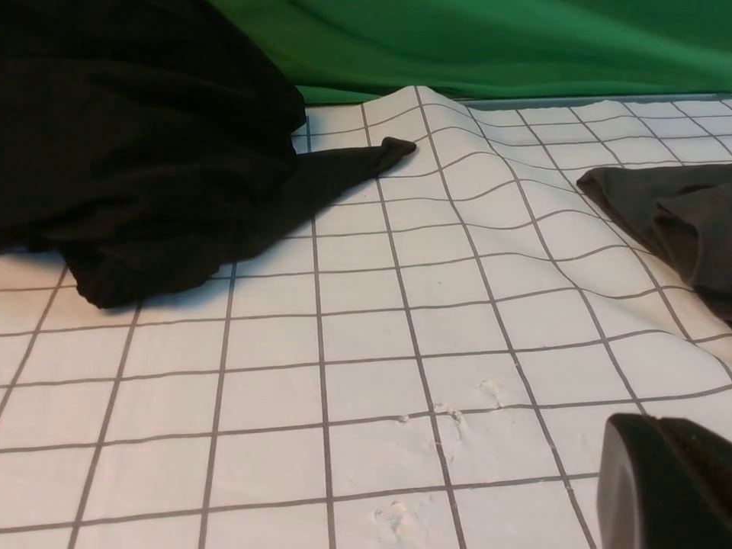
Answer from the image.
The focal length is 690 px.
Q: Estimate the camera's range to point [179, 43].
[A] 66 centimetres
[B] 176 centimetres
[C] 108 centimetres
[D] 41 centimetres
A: [D]
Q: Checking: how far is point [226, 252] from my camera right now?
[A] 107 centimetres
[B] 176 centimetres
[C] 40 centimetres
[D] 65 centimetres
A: [C]
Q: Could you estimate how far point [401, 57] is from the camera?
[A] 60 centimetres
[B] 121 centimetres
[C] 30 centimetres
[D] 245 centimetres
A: [A]
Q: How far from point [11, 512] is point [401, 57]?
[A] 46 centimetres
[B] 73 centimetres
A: [A]
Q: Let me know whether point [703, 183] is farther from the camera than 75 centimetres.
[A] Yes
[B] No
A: [B]
